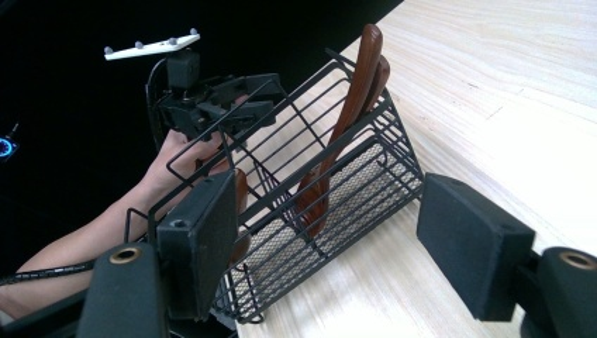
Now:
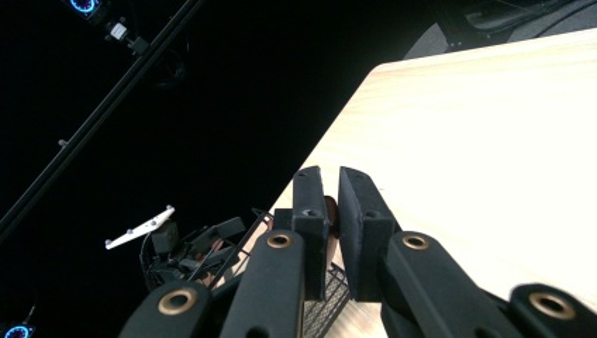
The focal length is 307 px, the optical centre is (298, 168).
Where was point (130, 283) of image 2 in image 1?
[121, 129]
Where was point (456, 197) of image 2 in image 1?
[595, 115]
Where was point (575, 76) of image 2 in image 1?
out of view
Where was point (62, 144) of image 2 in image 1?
out of view
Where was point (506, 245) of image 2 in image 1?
out of view
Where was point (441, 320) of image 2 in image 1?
on the gripper
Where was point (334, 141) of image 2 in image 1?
[409, 17]
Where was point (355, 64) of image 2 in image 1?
out of view
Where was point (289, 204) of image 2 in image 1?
[331, 81]
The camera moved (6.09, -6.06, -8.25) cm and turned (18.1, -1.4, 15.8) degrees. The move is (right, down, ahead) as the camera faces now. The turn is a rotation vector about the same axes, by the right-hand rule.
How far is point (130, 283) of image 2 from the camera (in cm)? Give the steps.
Same point in image 1: (121, 129)
Lens distortion: small
With the camera's turn undone = (121, 129) rotated by (-18.1, 1.4, -15.8) degrees = (134, 276)
Disparity in y = 276 - 283 = -7 px, too small to triangulate
Depth ~ 109.5 cm
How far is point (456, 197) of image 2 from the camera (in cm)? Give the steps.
Same point in image 1: (595, 115)
Lens distortion: small
With the camera's turn undone = (595, 115) rotated by (-18.1, 1.4, -15.8) degrees = (584, 133)
Disparity in x = 584 - 456 = 128 px
Pixels from centre = 584 - 298 = 286 px
Depth = (focal length * move right - pixels from centre * move ahead) / disparity = (307 * 6.09 - 286 * (-8.25)) / 128 = (1869.63 - (-2359.5)) / 128 = 4229.13 / 128 = 33.0 cm
